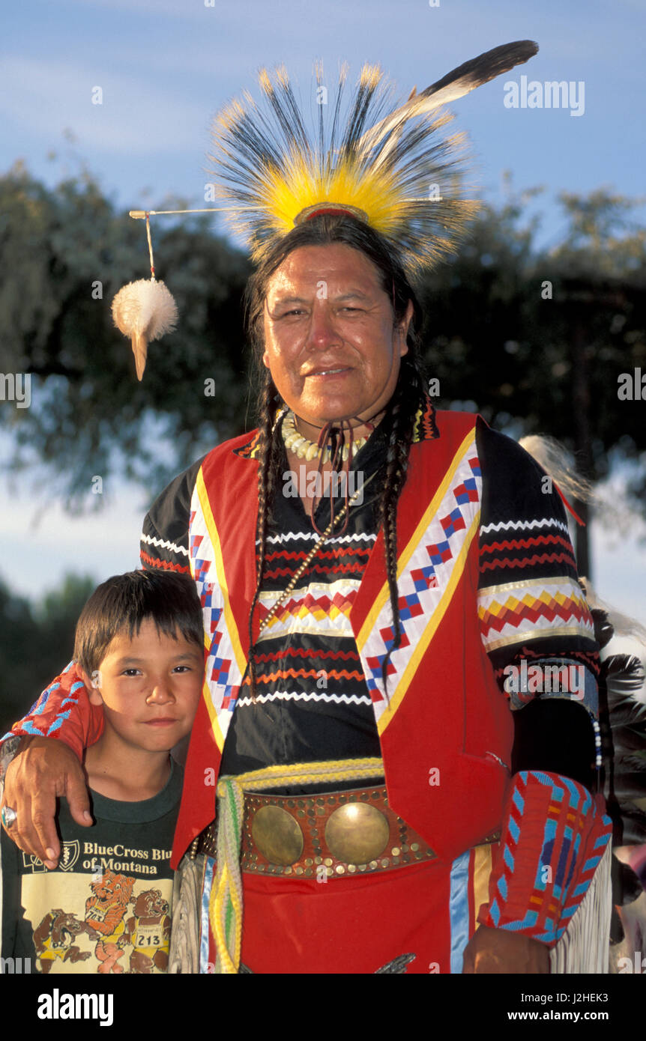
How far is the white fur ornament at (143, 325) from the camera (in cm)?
228.3
